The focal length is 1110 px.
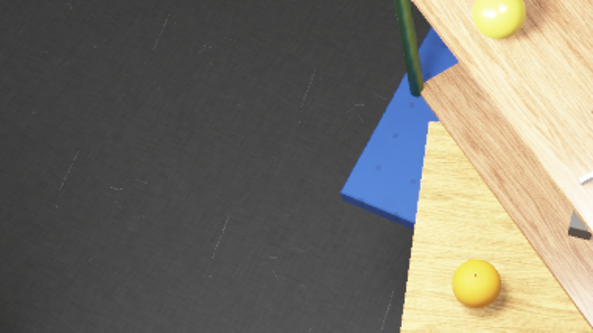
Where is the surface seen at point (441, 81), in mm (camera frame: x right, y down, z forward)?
(202, -118, 1529)

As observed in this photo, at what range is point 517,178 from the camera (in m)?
1.444

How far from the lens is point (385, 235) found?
6.936 feet

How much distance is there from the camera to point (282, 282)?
6.924 feet

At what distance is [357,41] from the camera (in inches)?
91.34

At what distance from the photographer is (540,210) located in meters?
1.418

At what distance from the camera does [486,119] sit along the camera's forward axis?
1.491 metres

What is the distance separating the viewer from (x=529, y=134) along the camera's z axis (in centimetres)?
118.7

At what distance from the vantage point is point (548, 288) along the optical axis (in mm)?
1382

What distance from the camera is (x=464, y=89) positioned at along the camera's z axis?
1.517 metres
